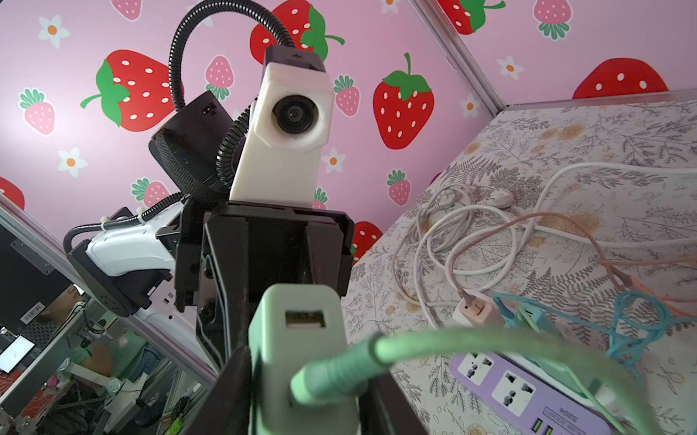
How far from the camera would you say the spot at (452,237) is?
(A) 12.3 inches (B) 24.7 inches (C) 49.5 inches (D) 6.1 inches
B
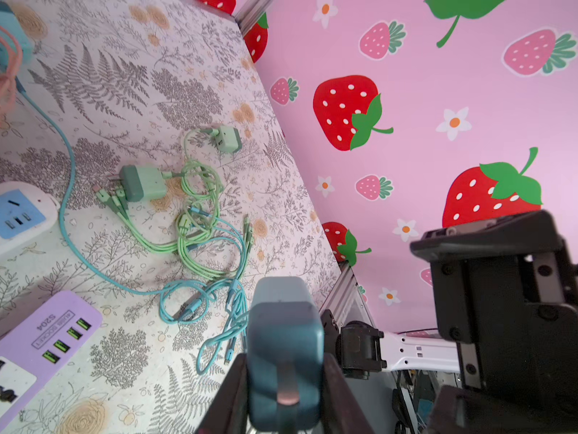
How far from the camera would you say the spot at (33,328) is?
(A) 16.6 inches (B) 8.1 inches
B
